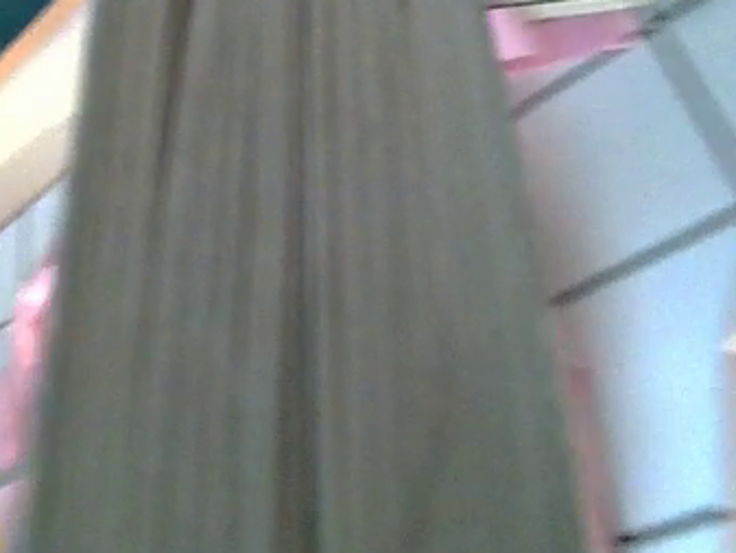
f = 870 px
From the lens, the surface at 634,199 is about 37.9 cm away.
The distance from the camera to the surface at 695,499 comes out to 33.1 cm.
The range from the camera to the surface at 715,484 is 32.8 cm.
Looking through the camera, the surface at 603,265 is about 37.9 cm away.
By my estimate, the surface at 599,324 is 37.3 cm from the camera.
